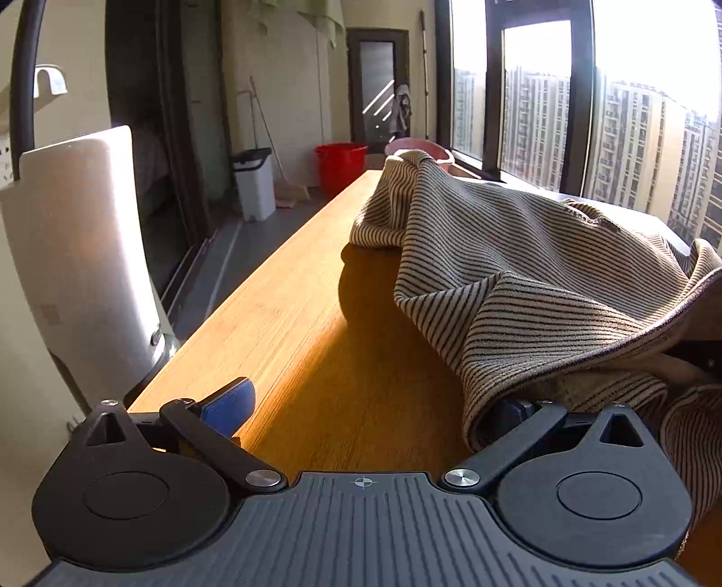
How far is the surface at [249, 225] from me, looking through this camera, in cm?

Approximately 177.4 centimeters.

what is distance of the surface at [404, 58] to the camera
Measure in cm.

Somewhere near 190.8 centimeters.

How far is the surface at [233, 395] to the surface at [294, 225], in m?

About 1.739 meters apart.

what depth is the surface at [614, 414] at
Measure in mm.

I'd estimate 69 millimeters.

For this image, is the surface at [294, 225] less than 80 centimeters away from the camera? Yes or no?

no

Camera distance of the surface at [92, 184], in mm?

I'd say 178 millimeters.

